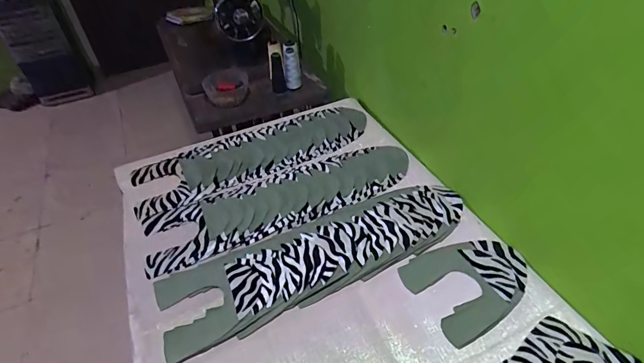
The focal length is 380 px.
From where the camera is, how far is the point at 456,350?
540mm

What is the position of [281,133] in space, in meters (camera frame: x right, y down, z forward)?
(-0.100, -0.118, 0.938)

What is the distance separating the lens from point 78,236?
1.655 meters

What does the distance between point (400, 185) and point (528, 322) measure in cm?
34.0

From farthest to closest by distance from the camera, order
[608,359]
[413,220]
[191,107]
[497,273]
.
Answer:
[191,107] → [413,220] → [497,273] → [608,359]

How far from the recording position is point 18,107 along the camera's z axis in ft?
6.579

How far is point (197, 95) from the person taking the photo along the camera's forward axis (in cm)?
107.1

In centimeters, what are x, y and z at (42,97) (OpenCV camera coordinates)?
(-144.3, -43.6, 197.2)

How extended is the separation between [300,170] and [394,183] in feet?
0.676

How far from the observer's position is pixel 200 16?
1442 millimetres

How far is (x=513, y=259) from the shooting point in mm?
640

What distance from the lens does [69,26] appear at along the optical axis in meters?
1.685

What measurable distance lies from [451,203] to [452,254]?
0.118 metres

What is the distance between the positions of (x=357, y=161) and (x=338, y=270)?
302 mm

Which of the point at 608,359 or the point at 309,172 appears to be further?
the point at 309,172

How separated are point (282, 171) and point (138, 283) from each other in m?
0.360

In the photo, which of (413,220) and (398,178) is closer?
(413,220)

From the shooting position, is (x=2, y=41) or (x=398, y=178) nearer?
(x=398, y=178)

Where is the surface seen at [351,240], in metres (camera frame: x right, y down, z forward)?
(0.052, 0.104, 0.682)

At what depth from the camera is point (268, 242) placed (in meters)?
0.699

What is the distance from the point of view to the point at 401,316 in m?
0.579

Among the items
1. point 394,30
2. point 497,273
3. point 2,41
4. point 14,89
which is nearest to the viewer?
point 497,273

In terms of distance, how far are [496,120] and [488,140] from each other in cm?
4.7
